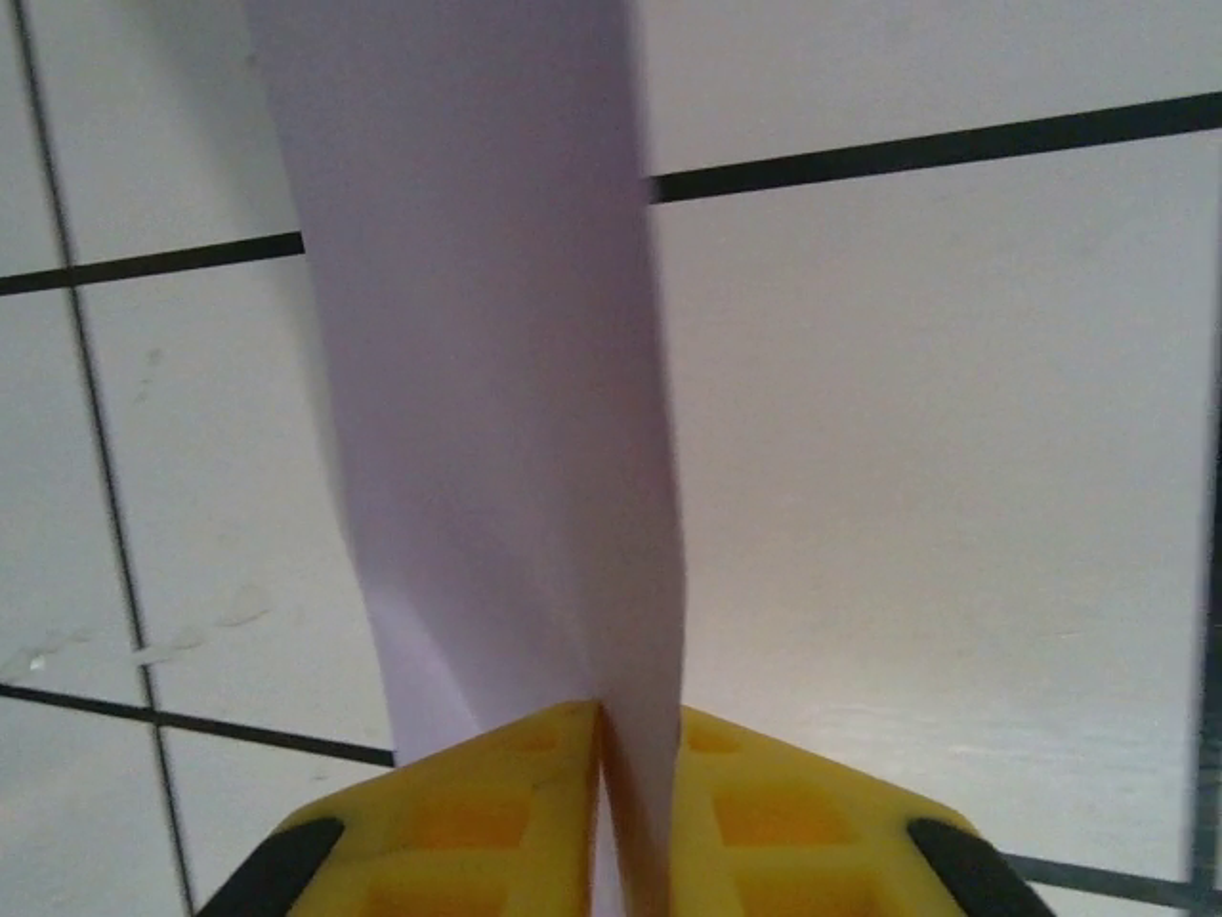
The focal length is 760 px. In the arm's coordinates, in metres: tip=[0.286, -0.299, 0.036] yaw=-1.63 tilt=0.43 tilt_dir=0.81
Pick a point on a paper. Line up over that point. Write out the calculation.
Paper: at (461, 134)
Spot straight below the gripper: (678, 643)
Gap right in the picture: about -0.036 m
Gap up in the picture: about 0.080 m
Picture right, in the arm's axes = (cos(yaw), sin(yaw)) = (cos(-1.63), sin(-1.63)) = (-0.059, -0.998)
Picture up, in the arm's axes = (-sin(yaw), cos(yaw)) = (0.998, -0.059)
Move = gap right * picture right + gap up * picture up = -0.036 * (-0.059, -0.998) + 0.080 * (0.998, -0.059) = (0.082, 0.031) m
New position = tip + move = (0.286, -0.299) + (0.082, 0.031) = (0.368, -0.268) m
Distance to move = sqrt(0.082^2 + 0.031^2) = 0.088 m
Lined up before moving (within 0.02 m)? 0.088 >= 0.02, so no
